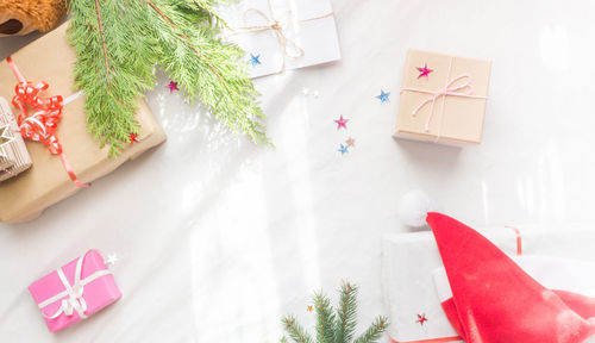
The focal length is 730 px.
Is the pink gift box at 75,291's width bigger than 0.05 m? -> yes
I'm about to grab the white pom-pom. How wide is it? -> 0.048 m
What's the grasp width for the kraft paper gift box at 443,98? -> 0.111 m
